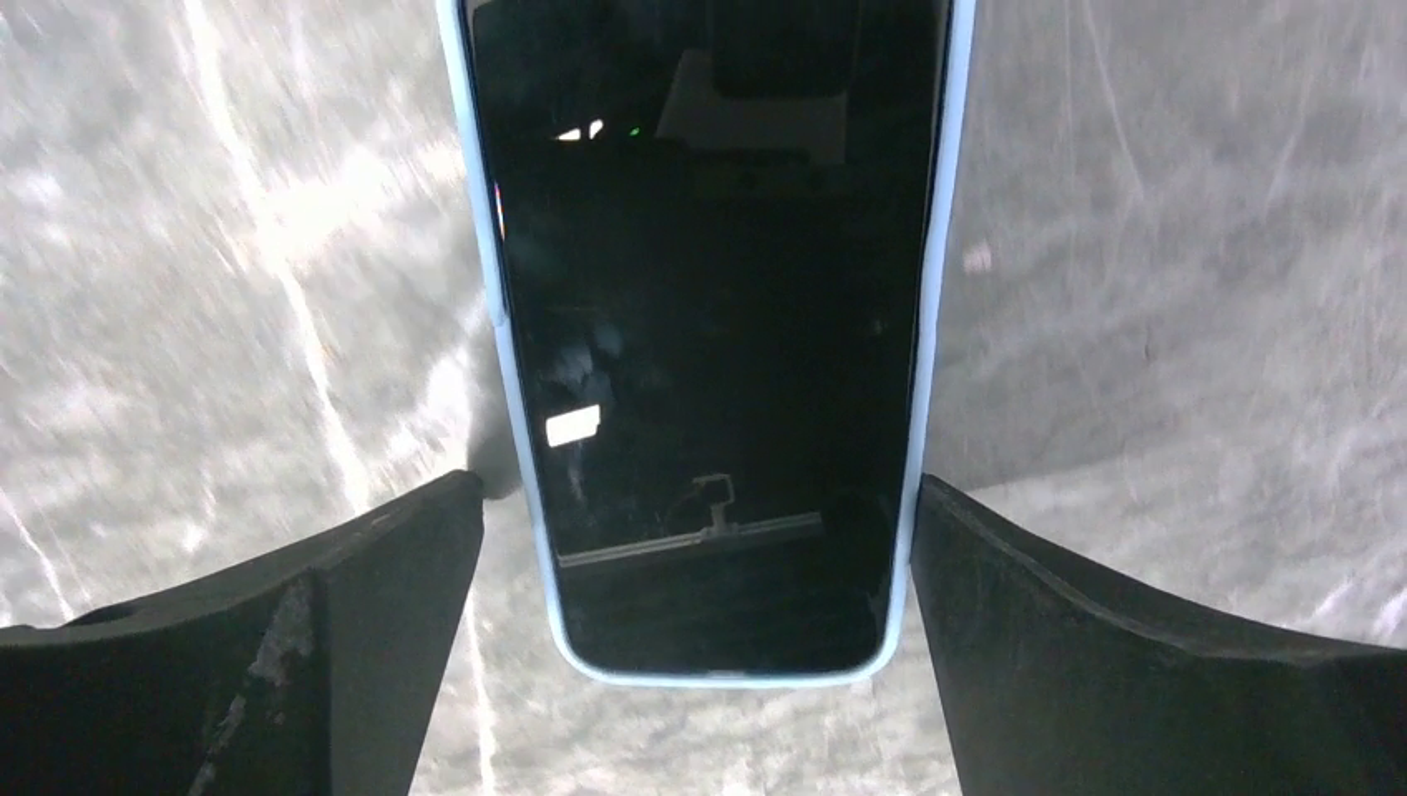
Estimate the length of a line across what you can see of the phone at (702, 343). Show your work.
Actual span ≈ 8.0 cm
Edge pixels: (496, 343), (934, 343)
Span in pixels = 934 − 496 = 438 px
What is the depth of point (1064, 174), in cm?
12.1
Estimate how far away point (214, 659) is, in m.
0.071
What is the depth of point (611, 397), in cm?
13.5
